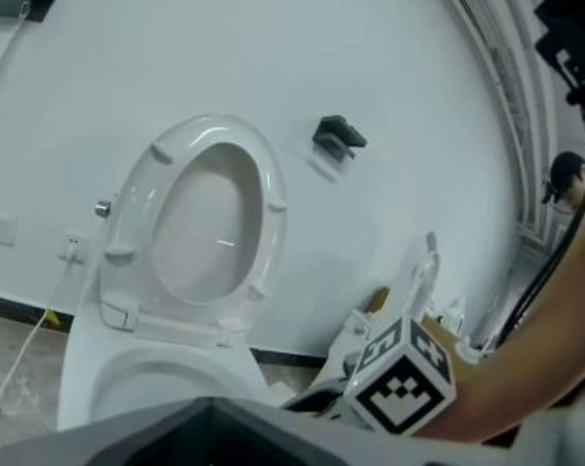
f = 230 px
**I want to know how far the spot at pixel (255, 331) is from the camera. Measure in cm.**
Roughly 103.2 cm.

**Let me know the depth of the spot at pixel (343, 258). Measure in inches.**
Somewhere near 47.1 in.

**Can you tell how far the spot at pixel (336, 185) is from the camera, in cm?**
Maybe 105.0 cm.

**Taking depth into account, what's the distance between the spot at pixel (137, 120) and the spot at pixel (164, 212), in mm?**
Around 402 mm, point to point.

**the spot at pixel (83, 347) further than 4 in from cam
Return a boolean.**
True

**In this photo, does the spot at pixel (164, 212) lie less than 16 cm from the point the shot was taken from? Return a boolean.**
False

